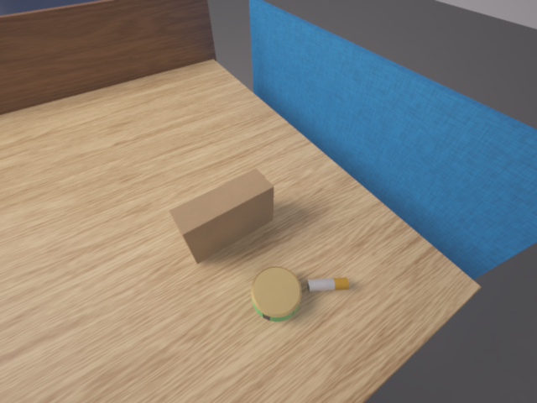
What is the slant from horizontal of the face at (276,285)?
About 0°.
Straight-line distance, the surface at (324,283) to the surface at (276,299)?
About 91 millimetres.
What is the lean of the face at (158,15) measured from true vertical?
About 0°.
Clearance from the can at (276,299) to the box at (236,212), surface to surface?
About 92 millimetres.
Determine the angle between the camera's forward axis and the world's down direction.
About 38°.
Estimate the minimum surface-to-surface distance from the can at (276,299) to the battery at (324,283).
About 14 millimetres.
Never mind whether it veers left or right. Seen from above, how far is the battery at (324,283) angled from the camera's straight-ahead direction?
About 86°.
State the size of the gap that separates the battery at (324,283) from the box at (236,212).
About 146 millimetres.
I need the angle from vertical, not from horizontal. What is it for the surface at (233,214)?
About 0°.
